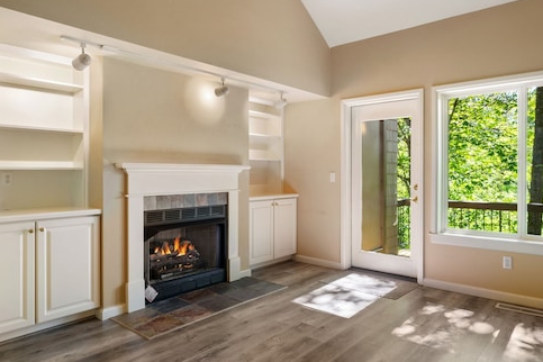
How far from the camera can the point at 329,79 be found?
4.81 metres

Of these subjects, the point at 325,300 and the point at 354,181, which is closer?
the point at 325,300

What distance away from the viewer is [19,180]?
3384 mm

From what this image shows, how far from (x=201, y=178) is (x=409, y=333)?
7.96 ft

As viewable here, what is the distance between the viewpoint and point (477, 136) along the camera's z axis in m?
3.77

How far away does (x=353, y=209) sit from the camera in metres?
4.76

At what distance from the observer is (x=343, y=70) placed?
470 centimetres

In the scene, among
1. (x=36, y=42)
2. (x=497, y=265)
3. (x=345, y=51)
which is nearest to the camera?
(x=36, y=42)

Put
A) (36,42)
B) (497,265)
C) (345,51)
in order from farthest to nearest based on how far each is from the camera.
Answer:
1. (345,51)
2. (497,265)
3. (36,42)

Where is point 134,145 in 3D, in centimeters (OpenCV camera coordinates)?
(-124, -32, 351)

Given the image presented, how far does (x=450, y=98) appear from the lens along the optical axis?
3937mm

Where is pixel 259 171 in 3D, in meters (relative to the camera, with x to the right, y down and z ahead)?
(-0.17, -0.14, 5.47)

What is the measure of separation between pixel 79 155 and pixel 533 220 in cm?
434

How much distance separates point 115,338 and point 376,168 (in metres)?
3.26

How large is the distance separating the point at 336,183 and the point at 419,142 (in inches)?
47.8

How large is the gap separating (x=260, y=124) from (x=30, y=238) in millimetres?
3286

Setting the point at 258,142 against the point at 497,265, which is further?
the point at 258,142

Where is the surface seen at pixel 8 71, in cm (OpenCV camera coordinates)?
(-219, -92, 331)

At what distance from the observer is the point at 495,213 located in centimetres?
366

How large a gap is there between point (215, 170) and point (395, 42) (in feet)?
8.25

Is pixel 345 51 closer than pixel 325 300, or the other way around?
pixel 325 300

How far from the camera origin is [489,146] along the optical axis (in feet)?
12.1

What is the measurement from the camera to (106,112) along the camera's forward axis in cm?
330
